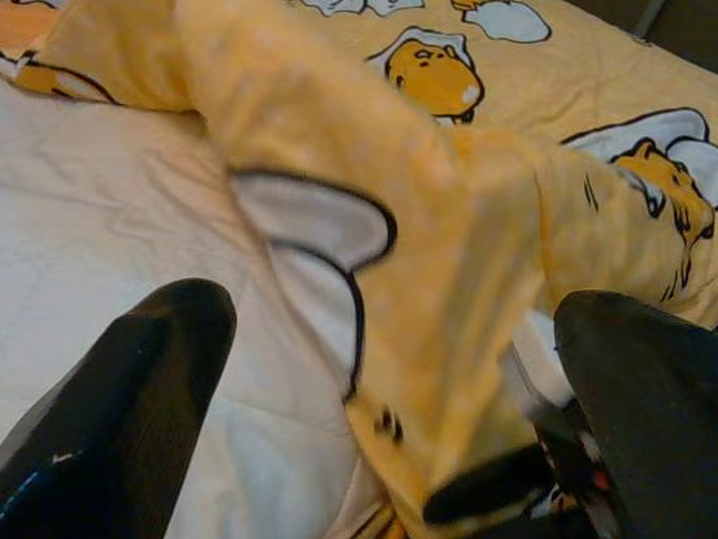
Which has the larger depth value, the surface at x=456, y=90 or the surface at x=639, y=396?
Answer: The surface at x=456, y=90 is more distant.
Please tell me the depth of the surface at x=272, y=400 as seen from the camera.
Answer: The depth is 29.6 centimetres.
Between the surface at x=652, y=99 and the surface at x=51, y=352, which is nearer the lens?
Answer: That would be the surface at x=51, y=352.
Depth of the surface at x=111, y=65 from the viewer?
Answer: Maybe 41.2 centimetres.
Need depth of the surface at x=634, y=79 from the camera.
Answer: 64.5 centimetres or so.
